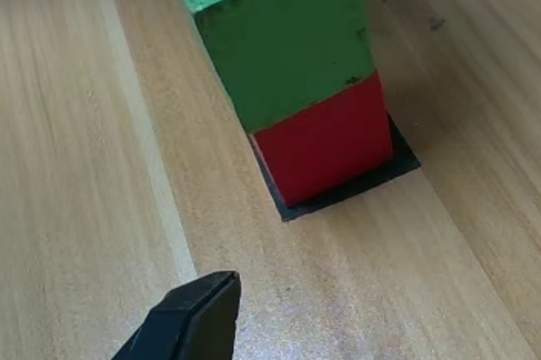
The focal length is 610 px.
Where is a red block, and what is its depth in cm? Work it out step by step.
Location: (337, 139)
Edges: (269, 173), (386, 115)
Apparent size = sqrt((386 - 269)**2 + (173 - 115)**2) = 131 px
True size ~ 4.0 cm
Depth = focal length * true size / apparent size = 610 * 4.0 / 131 = 18.6 cm
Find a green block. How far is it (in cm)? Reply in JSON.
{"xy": [280, 16], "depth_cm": 14.2}
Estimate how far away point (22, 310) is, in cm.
19.6
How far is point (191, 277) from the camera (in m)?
0.192
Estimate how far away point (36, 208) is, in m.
0.218
